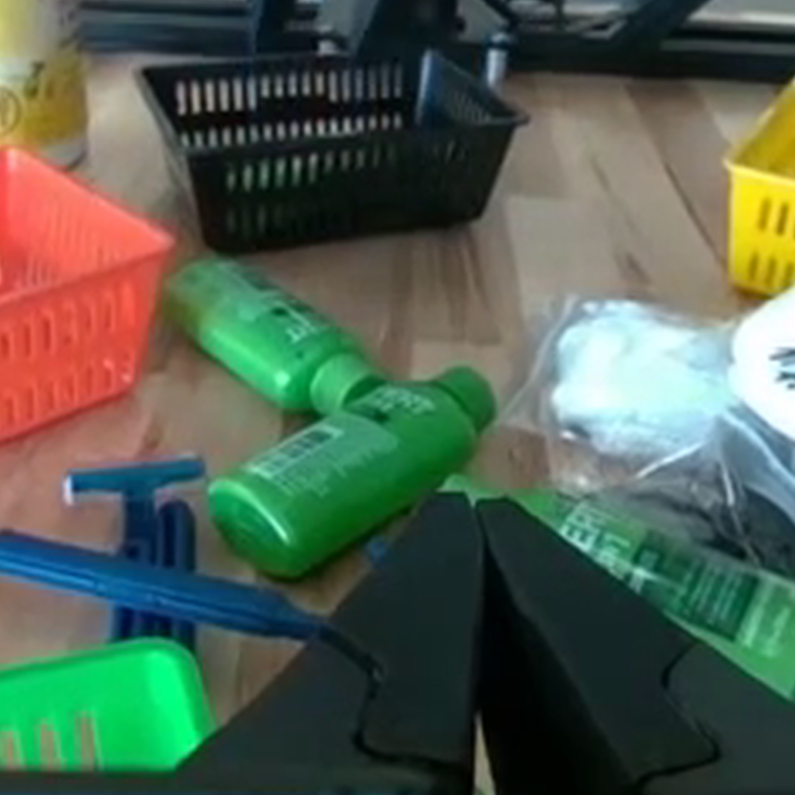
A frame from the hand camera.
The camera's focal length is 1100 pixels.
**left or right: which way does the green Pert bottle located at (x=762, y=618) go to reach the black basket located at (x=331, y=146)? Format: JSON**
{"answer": "left"}

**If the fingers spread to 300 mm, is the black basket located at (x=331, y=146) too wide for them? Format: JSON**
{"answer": false}

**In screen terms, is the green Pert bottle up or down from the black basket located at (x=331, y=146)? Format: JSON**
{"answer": "down"}

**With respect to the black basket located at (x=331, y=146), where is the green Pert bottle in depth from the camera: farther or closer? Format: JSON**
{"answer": "closer"}

